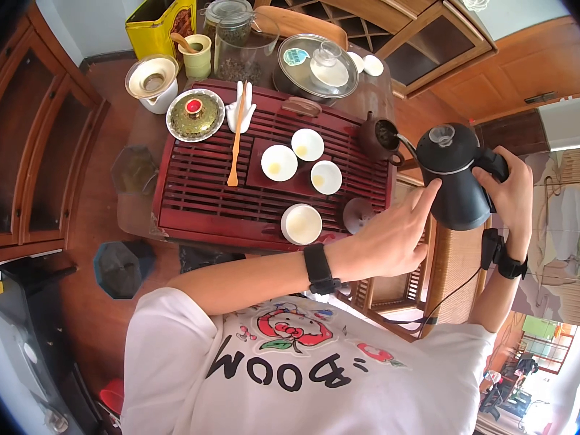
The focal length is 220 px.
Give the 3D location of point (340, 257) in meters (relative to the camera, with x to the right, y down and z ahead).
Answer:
(0.054, 0.043, 0.234)

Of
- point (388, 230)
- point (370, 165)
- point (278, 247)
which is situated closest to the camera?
point (388, 230)

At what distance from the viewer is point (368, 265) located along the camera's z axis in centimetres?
22.9

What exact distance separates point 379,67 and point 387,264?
0.526m

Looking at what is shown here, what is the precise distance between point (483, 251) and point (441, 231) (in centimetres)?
39.3

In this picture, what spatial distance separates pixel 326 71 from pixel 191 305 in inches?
18.99

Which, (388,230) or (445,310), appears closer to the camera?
(388,230)

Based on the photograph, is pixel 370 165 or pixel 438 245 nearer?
pixel 370 165

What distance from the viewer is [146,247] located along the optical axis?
92.1 cm

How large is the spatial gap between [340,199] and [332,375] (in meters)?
0.293

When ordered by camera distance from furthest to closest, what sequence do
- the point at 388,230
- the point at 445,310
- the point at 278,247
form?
1. the point at 445,310
2. the point at 278,247
3. the point at 388,230

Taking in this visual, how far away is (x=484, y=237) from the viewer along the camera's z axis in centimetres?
24.7

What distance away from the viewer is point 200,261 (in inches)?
18.31

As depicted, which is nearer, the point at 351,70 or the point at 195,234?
the point at 195,234

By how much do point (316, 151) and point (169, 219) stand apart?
9.93 inches

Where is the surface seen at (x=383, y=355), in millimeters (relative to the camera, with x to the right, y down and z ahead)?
(127, 190, 245)

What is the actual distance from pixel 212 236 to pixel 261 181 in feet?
0.384

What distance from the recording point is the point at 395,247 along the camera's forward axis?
231mm

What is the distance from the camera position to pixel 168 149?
1.002 feet

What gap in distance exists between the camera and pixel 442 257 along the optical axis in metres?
0.591

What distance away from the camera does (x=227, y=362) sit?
6.91 inches

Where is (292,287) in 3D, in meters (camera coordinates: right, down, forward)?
(0.002, 0.077, 0.237)

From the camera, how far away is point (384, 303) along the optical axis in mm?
1124
